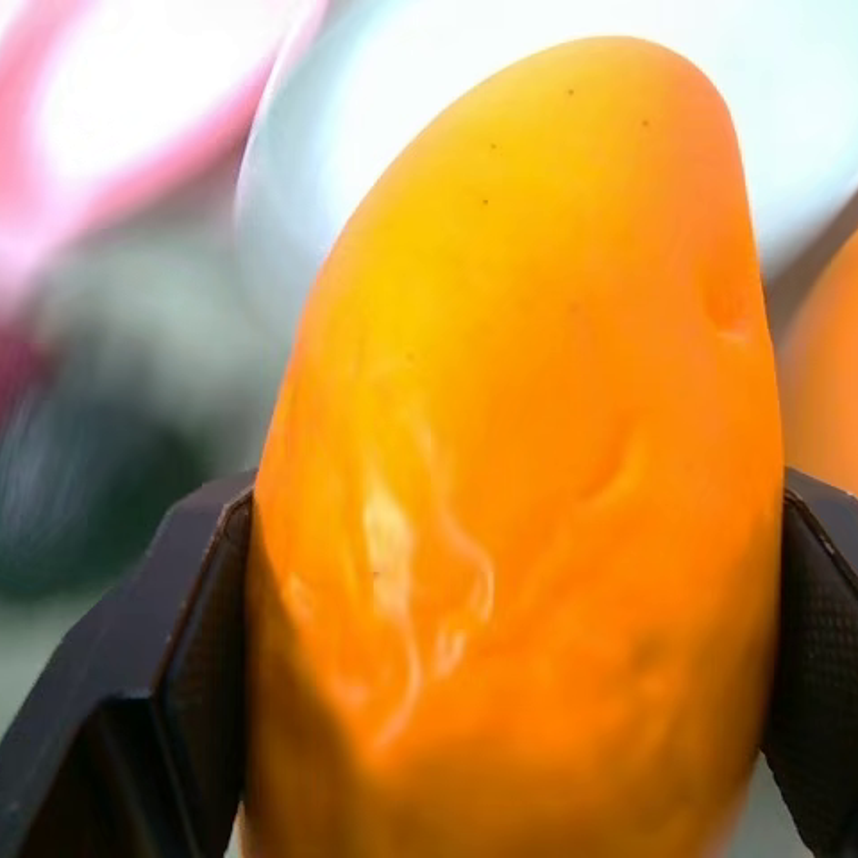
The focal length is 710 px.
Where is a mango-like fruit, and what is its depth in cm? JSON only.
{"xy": [515, 558], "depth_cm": 6.0}
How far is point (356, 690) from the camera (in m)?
0.061
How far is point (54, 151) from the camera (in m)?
0.316
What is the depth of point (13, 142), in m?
0.329
